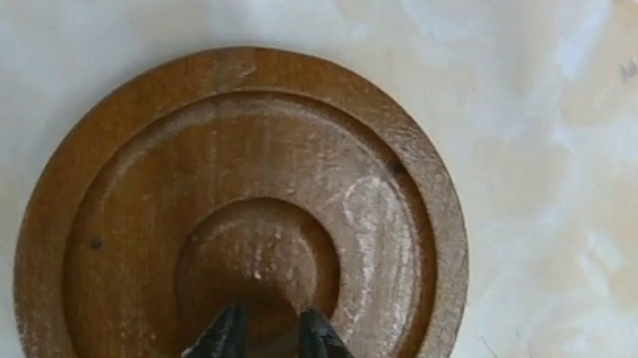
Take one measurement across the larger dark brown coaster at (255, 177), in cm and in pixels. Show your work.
Actual size ≈ 10.8 cm
Edges: (42, 175), (449, 350)
Size in the image = √((449 − 42)² + (350 − 175)²) = 443 px
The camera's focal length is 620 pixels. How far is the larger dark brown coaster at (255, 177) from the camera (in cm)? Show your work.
Depth = focal length × actual size ÷ size in the image = 620 × 10.8 ÷ 443 = 15.1 cm
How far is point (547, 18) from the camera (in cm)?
15.8
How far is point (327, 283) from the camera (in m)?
0.15
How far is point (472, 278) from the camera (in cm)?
16.6
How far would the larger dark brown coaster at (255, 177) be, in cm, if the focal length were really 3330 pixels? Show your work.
Depth = focal length × actual size ÷ size in the image = 3330 × 10.8 ÷ 443 = 81.2 cm
